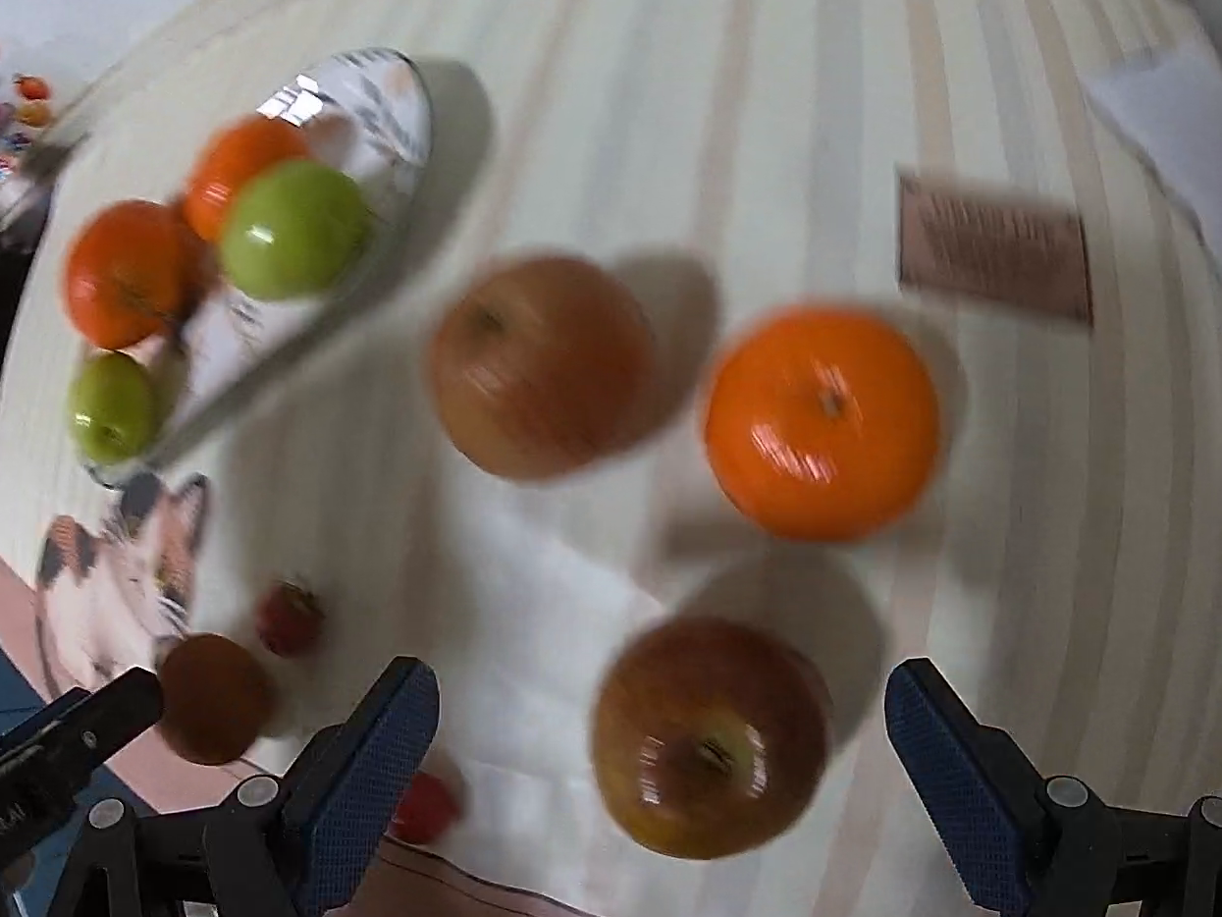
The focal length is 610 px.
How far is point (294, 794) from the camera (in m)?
0.067
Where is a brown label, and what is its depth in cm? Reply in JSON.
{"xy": [1015, 249], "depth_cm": 16.9}
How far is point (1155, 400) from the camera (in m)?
0.155
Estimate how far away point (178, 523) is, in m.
0.232
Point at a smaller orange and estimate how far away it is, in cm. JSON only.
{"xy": [823, 427], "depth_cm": 13.7}
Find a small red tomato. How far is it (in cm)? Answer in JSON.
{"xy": [290, 618], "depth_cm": 19.1}
